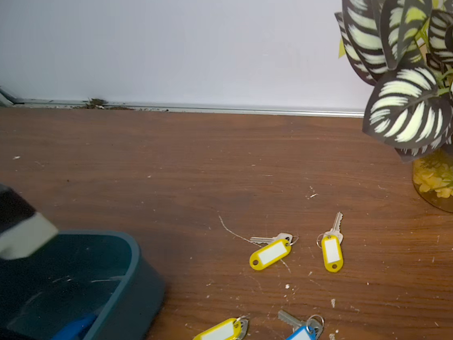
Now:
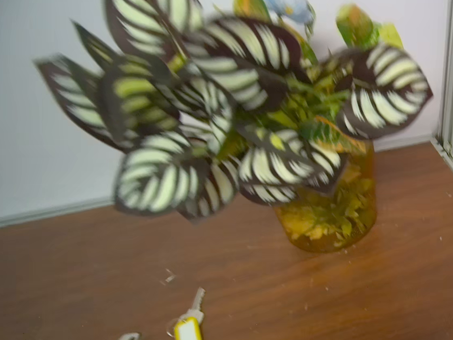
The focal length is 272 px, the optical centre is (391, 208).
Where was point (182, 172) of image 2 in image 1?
[430, 111]
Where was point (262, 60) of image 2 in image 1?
out of view
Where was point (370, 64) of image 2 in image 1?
out of view
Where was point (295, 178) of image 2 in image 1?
out of view
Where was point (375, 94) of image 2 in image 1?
out of view
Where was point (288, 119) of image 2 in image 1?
out of view
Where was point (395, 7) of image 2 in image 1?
out of view
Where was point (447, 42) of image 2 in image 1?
out of view
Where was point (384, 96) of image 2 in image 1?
out of view
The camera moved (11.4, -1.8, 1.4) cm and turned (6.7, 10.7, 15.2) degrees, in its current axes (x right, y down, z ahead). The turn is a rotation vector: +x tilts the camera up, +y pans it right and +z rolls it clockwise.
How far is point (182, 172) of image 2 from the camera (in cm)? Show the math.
Same point in image 1: (430, 111)
Lens distortion: small, but non-square pixels can throw off triangulation
Depth by eye ≈ 17.8 cm
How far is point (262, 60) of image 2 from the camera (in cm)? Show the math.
Same point in image 1: out of view, so can't triangulate
Depth by eye ≈ 16.2 cm
